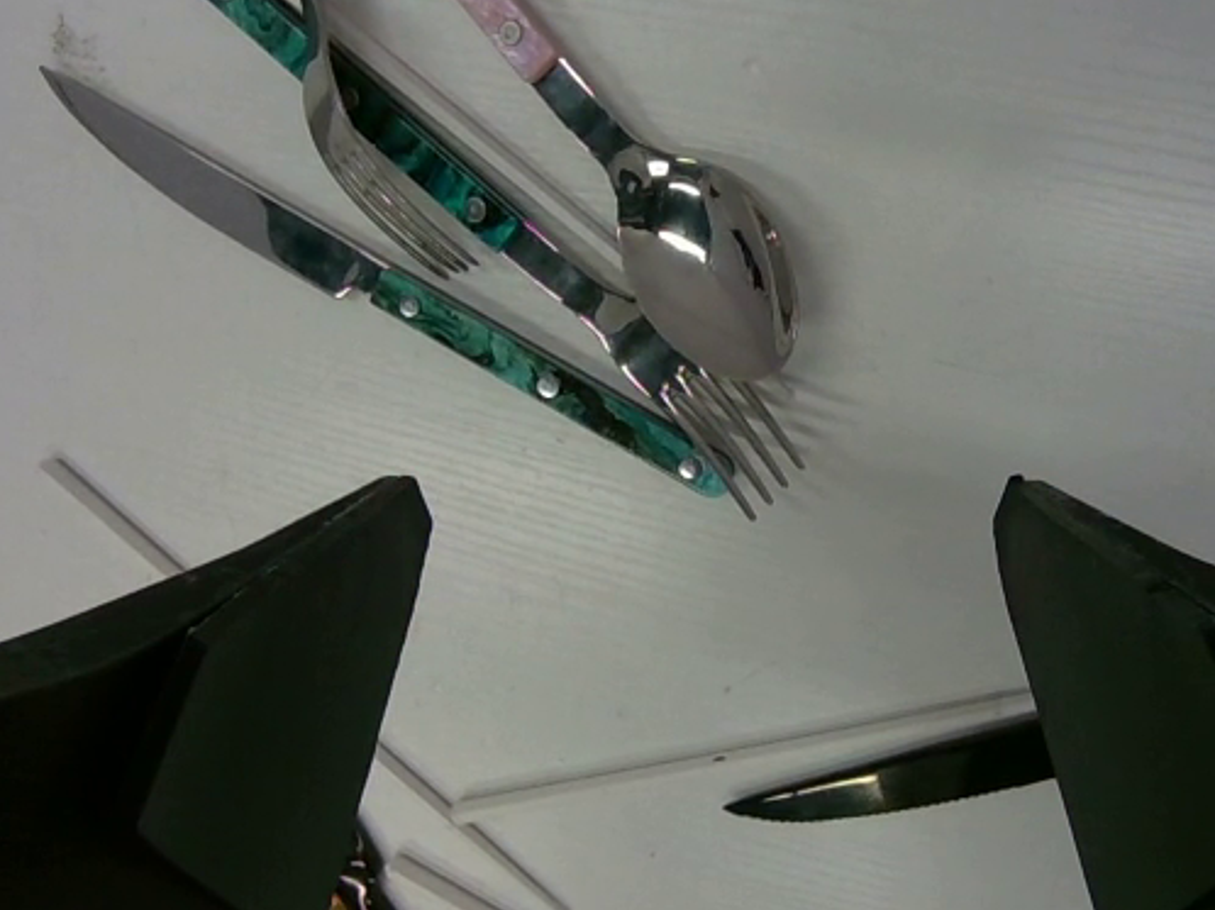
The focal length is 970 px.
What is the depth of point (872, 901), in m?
0.300
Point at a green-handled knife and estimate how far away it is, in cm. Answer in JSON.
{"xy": [206, 186], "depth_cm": 28.0}
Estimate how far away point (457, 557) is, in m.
0.298
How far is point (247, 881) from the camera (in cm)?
9.5
